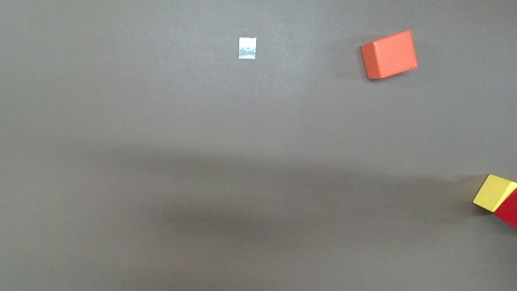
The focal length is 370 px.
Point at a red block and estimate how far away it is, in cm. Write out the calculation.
Pixel: (390, 55)
Edges: (384, 38), (395, 74)
Span in pixels = √((395 - 384)² + (74 - 38)²) = 38 px
True span ≈ 5.0 cm
Depth = focal length · true span / span in pixels = 370 · 5.0 / 38 = 48.7 cm
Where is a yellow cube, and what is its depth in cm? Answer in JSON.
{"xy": [496, 188], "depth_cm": 51.6}
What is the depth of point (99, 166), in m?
0.574
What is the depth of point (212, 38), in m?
0.523
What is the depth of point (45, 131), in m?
0.565
